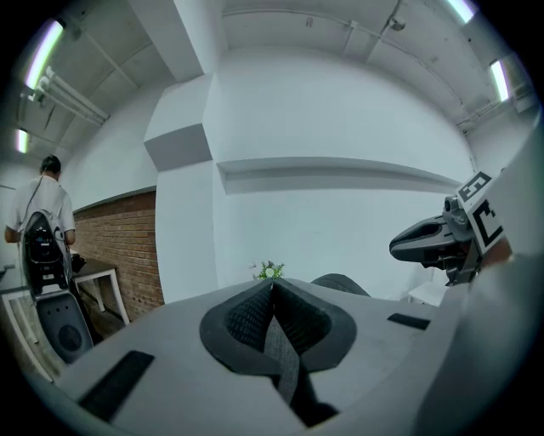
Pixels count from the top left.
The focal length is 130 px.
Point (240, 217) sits 0.82 meters from the camera.
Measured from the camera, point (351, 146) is 0.70 meters away.
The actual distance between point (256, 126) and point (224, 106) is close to 0.34 meters.
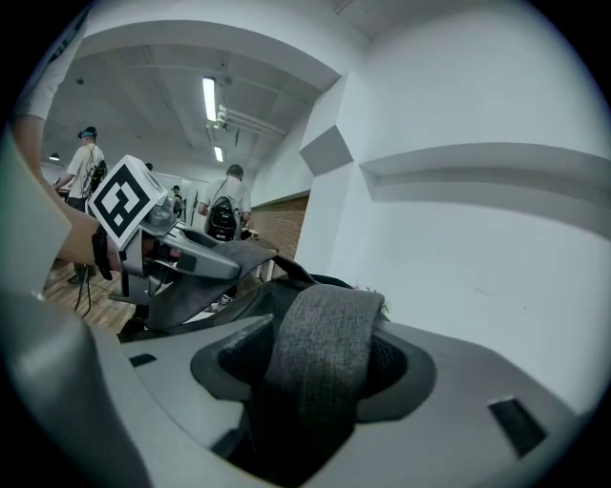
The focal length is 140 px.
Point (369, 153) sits 0.60 meters from the camera.
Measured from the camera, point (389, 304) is 0.56 meters away.
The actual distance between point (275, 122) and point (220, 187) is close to 2.74 meters.
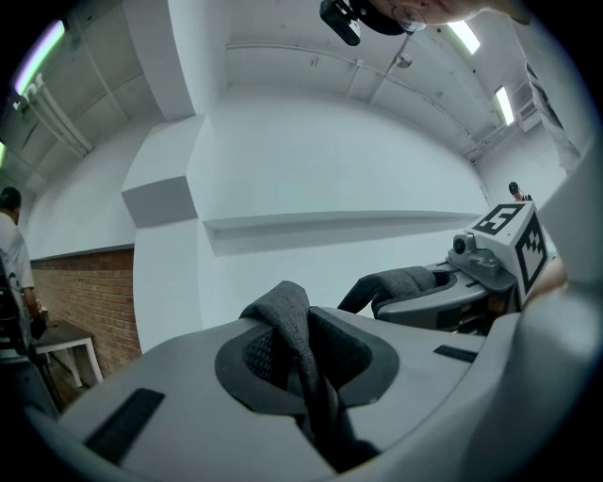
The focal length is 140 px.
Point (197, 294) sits 0.52 meters from the camera.
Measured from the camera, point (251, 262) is 0.75 meters away.
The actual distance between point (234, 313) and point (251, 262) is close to 0.29 meters.
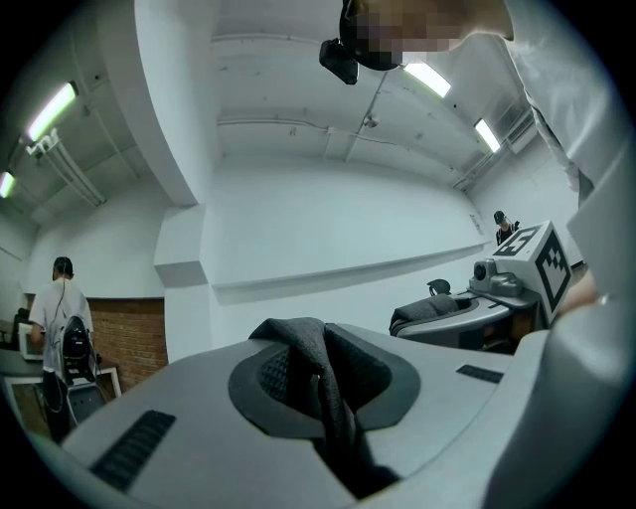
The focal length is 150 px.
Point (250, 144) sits 1.71 meters from the camera.
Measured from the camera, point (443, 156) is 2.14 meters away.
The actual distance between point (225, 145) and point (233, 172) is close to 0.47 meters.
